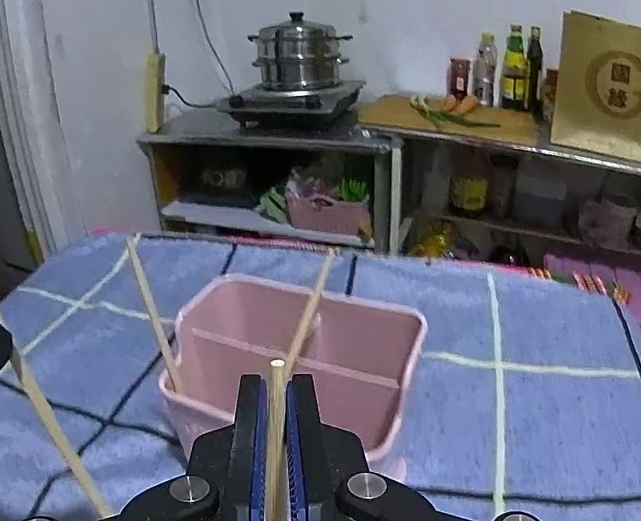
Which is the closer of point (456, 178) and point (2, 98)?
point (2, 98)

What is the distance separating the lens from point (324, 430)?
0.097 metres

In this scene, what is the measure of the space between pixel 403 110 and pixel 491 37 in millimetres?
428

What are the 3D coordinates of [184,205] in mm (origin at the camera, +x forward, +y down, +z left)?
(1510, -176, 428)

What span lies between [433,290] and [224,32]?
1456 millimetres

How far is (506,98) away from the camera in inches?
53.88

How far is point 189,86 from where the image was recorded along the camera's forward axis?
1.520 m

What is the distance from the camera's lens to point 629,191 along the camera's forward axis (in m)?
1.305

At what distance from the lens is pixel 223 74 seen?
1.696m

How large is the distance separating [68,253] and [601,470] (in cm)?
71.2

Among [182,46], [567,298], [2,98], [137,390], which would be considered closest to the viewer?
[137,390]

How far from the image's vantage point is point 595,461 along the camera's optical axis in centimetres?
33.4

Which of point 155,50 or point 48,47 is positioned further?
point 155,50

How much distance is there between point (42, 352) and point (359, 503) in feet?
1.662

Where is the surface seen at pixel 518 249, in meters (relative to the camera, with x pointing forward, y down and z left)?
(1.521, -0.038, -0.651)

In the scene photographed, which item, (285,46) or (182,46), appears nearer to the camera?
(285,46)

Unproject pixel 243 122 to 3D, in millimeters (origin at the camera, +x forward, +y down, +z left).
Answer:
(1308, -382, 207)

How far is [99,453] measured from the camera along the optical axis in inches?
14.03

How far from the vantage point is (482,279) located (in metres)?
0.567

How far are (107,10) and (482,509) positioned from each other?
1.372m

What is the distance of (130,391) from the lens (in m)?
0.424

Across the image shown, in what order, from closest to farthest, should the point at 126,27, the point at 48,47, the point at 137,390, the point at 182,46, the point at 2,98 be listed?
1. the point at 137,390
2. the point at 48,47
3. the point at 2,98
4. the point at 126,27
5. the point at 182,46

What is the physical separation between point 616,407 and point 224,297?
362 mm
